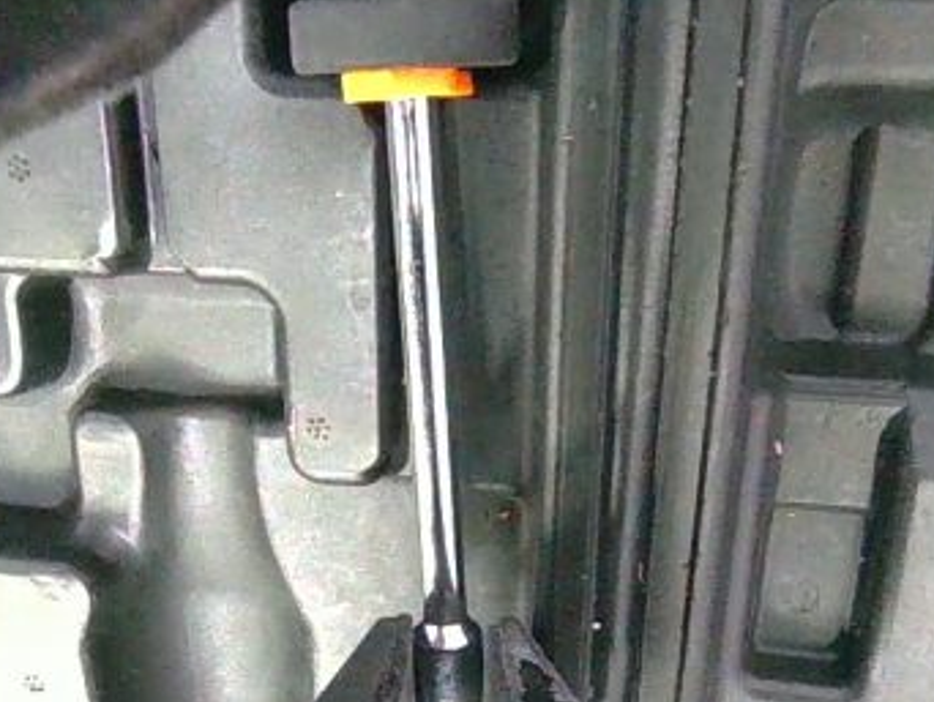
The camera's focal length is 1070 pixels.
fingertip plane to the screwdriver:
2.7 cm.
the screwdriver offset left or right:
Left 0.5 cm.
